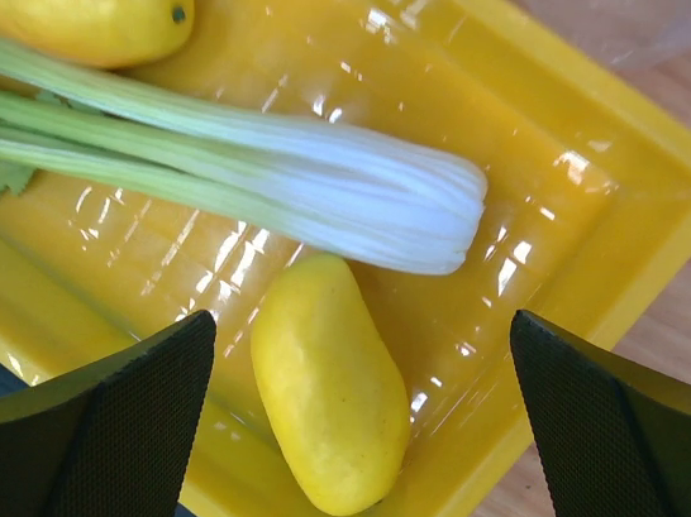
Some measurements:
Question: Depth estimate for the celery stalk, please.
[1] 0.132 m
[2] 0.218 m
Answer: [2]

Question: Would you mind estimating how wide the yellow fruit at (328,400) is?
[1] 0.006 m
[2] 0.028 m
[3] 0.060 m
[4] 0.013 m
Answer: [3]

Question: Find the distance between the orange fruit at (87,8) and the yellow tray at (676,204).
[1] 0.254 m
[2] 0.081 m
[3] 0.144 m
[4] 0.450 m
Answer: [1]

